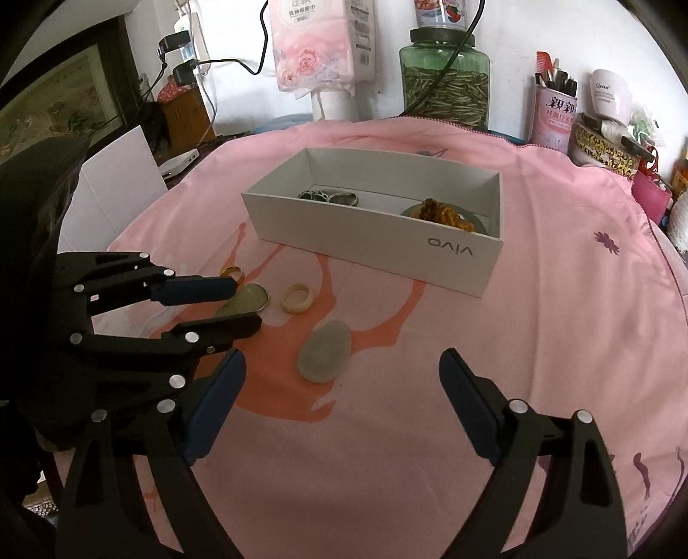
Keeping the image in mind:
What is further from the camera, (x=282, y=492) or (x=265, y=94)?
(x=265, y=94)

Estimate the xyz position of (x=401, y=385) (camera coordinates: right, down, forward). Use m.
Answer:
(0.030, 0.053, 0.124)

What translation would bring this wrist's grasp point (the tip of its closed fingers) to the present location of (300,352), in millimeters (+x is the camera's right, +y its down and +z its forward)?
(-24, 3, 12)

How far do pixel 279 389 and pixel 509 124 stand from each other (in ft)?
1.446

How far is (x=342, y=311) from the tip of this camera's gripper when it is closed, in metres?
0.036

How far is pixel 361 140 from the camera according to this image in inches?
11.61

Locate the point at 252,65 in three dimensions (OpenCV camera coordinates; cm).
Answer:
(-18.4, -44.4, 38.3)

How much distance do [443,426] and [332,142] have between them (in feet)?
1.104

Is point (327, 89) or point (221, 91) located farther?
point (221, 91)

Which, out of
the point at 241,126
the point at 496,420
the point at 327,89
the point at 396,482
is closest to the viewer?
the point at 496,420

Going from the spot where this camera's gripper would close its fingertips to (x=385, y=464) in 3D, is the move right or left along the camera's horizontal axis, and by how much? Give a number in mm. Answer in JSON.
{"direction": "right", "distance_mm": 19}

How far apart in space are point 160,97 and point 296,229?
8.119 feet

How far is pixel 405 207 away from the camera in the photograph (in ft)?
0.720

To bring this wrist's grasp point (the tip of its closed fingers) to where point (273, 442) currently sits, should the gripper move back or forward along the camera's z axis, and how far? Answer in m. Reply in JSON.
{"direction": "back", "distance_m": 0.018}

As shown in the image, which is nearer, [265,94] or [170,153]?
[265,94]

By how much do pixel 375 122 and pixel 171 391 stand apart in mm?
329

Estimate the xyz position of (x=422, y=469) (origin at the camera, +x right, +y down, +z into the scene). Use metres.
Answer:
(0.037, 0.085, 0.093)

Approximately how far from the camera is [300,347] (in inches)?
5.77

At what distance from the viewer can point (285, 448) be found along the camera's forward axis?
109 millimetres

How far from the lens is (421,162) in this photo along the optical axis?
196 millimetres

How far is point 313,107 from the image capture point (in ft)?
1.119

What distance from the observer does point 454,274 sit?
0.147 m

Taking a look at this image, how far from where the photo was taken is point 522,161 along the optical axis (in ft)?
0.824

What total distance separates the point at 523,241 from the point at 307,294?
17.4 centimetres

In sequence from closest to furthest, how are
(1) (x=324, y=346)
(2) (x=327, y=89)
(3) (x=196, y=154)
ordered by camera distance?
(1) (x=324, y=346)
(2) (x=327, y=89)
(3) (x=196, y=154)

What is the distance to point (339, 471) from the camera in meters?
0.099

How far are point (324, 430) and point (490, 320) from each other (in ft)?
0.364
